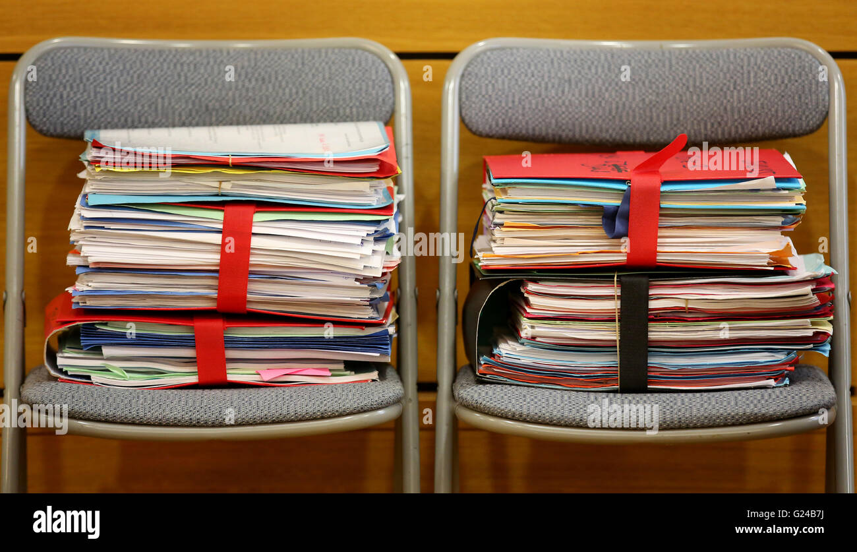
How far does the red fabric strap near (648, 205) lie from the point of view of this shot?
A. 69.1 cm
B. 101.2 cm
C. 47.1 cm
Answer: B. 101.2 cm
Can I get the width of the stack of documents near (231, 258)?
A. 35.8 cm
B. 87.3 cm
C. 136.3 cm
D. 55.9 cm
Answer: A. 35.8 cm
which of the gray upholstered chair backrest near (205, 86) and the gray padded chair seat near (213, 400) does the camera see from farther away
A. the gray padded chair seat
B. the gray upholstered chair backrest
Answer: B. the gray upholstered chair backrest
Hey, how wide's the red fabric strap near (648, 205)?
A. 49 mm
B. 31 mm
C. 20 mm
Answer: B. 31 mm
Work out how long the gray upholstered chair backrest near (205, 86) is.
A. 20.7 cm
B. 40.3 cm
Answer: B. 40.3 cm
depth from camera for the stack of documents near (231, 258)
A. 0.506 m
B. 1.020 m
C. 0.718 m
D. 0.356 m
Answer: B. 1.020 m
